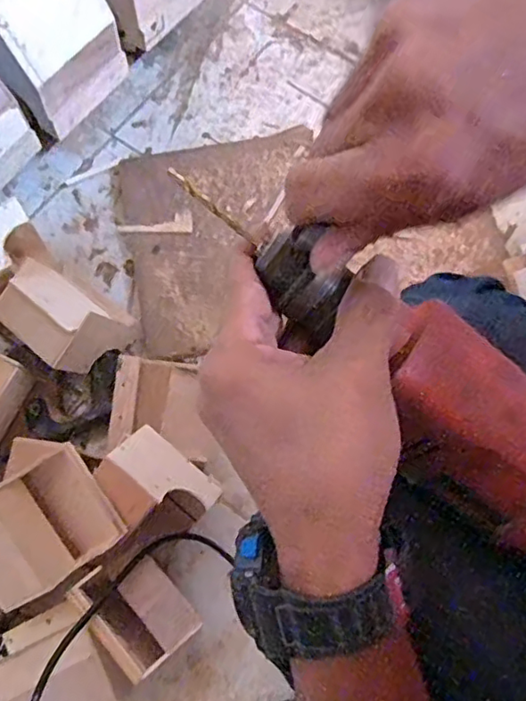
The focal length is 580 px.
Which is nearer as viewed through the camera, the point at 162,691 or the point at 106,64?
the point at 162,691

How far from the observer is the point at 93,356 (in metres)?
0.599

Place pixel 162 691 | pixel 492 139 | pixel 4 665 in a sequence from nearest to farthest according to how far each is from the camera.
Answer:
pixel 492 139 < pixel 4 665 < pixel 162 691

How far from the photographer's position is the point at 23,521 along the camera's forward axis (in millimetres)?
476

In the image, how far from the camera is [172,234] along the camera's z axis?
0.719 metres

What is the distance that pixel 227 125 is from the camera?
819 millimetres

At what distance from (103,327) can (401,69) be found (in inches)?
18.60

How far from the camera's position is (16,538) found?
0.469 m

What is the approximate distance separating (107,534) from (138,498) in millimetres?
45

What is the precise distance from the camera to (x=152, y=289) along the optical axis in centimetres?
69.4

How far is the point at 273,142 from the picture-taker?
785 millimetres

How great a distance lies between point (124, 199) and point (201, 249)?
0.434ft

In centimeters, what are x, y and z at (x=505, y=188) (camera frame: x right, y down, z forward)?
(7.6, -5.0, 19.4)

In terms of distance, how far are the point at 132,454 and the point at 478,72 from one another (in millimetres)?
428

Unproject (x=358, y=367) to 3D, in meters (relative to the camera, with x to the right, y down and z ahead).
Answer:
(0.034, 0.008, 0.212)

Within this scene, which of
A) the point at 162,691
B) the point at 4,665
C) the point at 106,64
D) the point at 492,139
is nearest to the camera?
the point at 492,139

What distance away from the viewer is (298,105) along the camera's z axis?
830 millimetres

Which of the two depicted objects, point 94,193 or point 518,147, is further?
point 94,193

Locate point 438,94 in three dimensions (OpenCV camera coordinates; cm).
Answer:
(5.0, -7.3, 17.9)

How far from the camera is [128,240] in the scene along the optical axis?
2.355ft

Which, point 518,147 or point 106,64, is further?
point 106,64

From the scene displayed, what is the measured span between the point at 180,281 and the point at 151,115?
267 mm

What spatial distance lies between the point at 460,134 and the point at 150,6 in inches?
28.24
